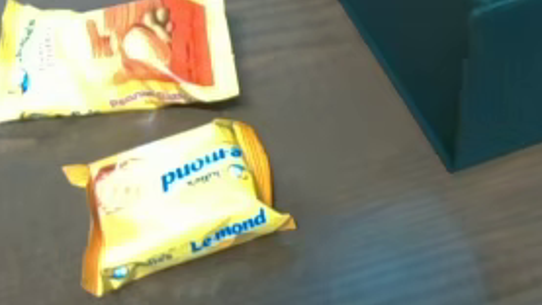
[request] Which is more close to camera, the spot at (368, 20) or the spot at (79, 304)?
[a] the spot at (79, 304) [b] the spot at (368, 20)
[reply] a
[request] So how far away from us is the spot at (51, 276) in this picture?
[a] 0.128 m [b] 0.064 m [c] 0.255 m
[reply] c
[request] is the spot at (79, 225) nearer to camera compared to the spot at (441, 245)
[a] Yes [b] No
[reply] b
